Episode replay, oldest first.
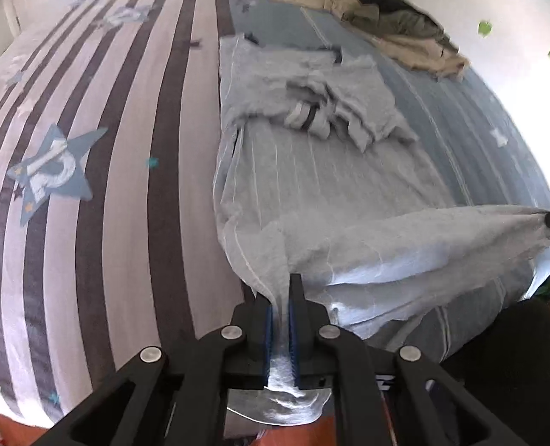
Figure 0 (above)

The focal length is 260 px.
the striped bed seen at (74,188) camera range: 28.5 centimetres
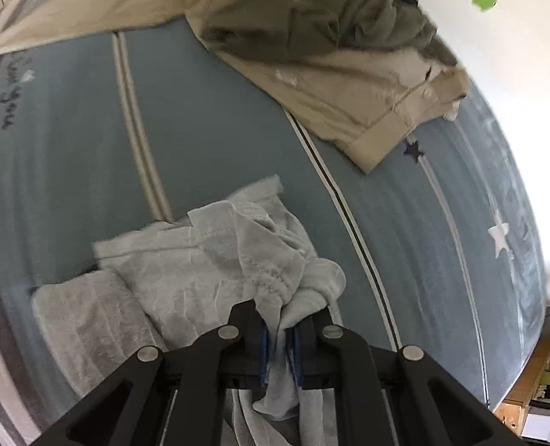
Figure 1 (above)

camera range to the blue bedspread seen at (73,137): 20.9 centimetres
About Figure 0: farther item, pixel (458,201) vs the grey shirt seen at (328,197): Pixel (458,201)
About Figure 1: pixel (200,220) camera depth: 14.2 centimetres
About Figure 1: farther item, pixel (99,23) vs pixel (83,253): Pixel (99,23)
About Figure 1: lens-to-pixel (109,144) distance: 22.0 centimetres
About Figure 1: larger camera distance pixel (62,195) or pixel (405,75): Pixel (405,75)
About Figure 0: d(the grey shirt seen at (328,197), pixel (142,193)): 24.4 centimetres
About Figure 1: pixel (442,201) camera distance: 31.3 centimetres
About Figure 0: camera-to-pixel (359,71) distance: 46.4 centimetres
